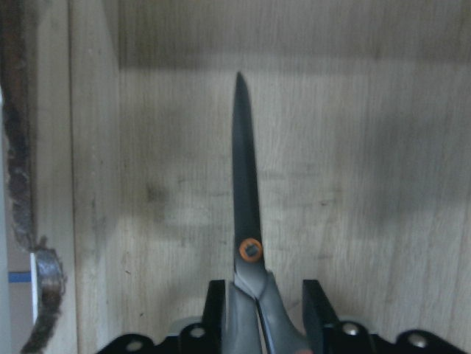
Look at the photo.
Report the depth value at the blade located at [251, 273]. 14.4 cm
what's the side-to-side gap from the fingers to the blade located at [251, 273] Left: 0.7 cm
